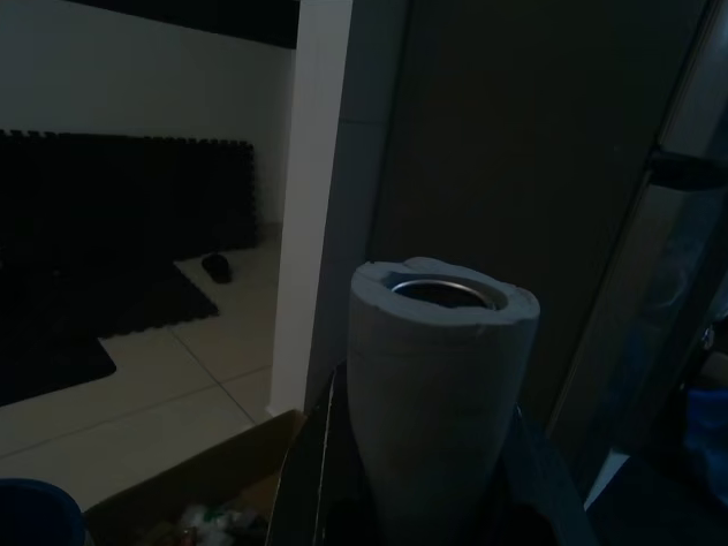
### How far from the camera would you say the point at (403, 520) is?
6.6 cm

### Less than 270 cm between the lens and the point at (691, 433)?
yes

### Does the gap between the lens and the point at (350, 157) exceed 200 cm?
no

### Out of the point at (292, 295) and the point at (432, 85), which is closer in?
the point at (432, 85)

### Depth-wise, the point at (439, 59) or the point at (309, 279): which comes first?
the point at (439, 59)

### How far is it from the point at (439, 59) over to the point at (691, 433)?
106.5 cm

